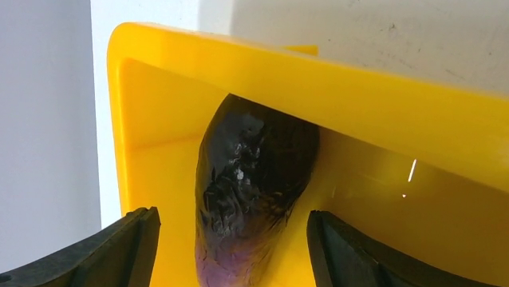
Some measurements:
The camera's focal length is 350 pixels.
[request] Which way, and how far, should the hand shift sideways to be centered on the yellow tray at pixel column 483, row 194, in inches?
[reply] 3.0 inches to the right
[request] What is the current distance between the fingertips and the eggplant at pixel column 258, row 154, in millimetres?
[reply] 44 millimetres
